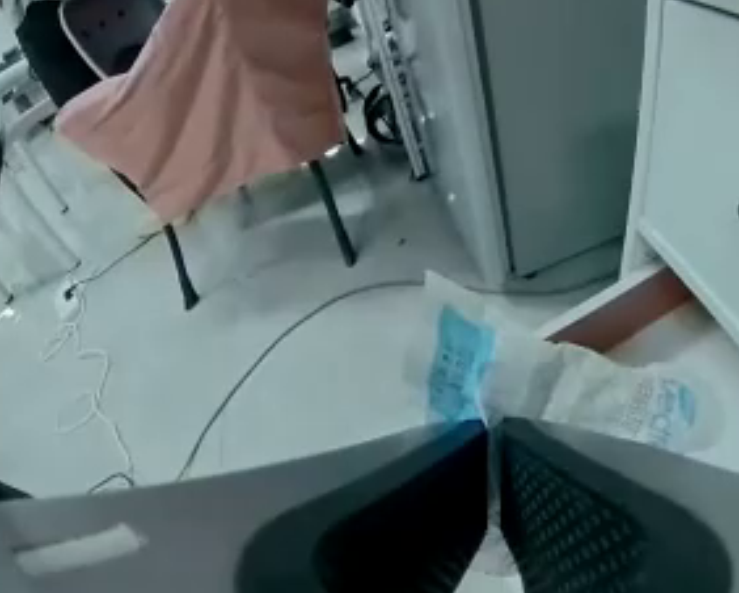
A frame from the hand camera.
> Is distance camera to pixel column 504, row 27 smaller than 100 cm?
A) No
B) Yes
B) Yes
> Compared to pixel column 601, row 119, how much farther from the lens is pixel column 383, row 405?
A) 26 cm
B) 17 cm
C) 38 cm
A) 26 cm
> Distance from camera: which is greater, pixel column 171, row 274 or pixel column 538, row 32?
A) pixel column 538, row 32
B) pixel column 171, row 274
B) pixel column 171, row 274
> Distance of pixel column 504, row 27 relative to pixel column 601, row 119?
A) 9 cm
B) 18 cm
C) 26 cm
D) 13 cm
C) 26 cm
> How far is pixel column 231, row 6 from where the picture was taken?
A) 135 cm
B) 64 cm
C) 30 cm
B) 64 cm
> Not the pixel distance, the real one: how far is pixel column 276, row 45 from pixel column 383, row 405?
A) 54 cm
B) 76 cm
B) 76 cm
> how about pixel column 276, row 45, is it farther than 40 cm from the camera
A) Yes
B) No
A) Yes
